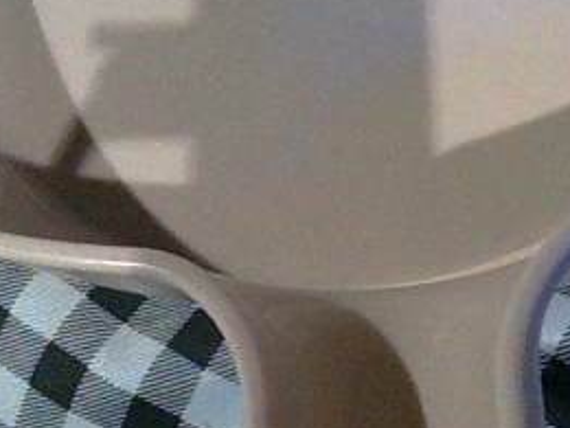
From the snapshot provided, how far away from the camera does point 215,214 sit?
158 millimetres

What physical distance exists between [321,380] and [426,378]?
11mm

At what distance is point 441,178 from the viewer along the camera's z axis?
0.491ft

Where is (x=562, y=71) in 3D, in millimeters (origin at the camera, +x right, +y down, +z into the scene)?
(47, -24, 151)

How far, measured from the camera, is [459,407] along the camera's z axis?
8.4 centimetres

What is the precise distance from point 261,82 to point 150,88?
2.3 cm

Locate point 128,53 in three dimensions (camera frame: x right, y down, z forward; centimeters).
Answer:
(-3.1, -3.1, 17.9)

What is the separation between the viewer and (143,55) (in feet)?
0.584

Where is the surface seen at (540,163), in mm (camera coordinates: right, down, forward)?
(42, -8, 146)

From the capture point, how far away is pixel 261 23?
173 millimetres

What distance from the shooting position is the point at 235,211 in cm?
15.8

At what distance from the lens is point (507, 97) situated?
15.3cm

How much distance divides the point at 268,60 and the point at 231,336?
91mm

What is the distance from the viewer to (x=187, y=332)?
0.158 meters

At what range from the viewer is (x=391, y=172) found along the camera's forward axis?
0.502ft

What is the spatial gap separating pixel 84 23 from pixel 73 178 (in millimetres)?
35

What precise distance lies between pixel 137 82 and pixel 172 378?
5.9 centimetres

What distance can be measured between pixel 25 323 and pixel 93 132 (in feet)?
0.128
